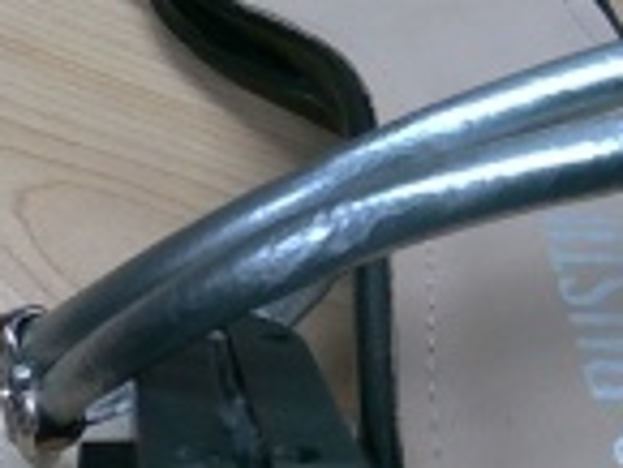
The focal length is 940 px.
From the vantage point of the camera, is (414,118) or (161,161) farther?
(161,161)

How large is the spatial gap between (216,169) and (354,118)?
0.030 meters

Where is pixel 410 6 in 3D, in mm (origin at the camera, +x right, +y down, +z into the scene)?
(17, -41, 184)

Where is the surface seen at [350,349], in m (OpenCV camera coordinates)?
(0.006, 0.018, 0.149)

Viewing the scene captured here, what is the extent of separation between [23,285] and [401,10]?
0.279ft

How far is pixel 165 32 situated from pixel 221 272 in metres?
0.133

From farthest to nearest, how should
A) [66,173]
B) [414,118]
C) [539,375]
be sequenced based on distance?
[66,173] > [539,375] > [414,118]

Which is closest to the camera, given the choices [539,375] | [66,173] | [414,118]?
[414,118]

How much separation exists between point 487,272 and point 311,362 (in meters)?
0.037

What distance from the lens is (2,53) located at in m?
0.194

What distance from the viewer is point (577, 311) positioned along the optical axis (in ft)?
0.371

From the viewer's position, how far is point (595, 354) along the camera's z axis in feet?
0.350

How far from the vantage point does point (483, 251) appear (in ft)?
0.407

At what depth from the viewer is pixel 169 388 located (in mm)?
88

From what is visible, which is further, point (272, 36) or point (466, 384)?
point (272, 36)

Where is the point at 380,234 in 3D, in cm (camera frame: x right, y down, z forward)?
(0.5, 0.0, 7.9)

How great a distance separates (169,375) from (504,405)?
3.6 centimetres

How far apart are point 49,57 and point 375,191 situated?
0.134m

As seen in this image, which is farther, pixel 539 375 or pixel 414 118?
pixel 539 375

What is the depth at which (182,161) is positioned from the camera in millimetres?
179

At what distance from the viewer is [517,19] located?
0.183m

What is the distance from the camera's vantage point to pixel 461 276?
0.120 meters

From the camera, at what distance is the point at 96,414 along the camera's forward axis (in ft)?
0.300
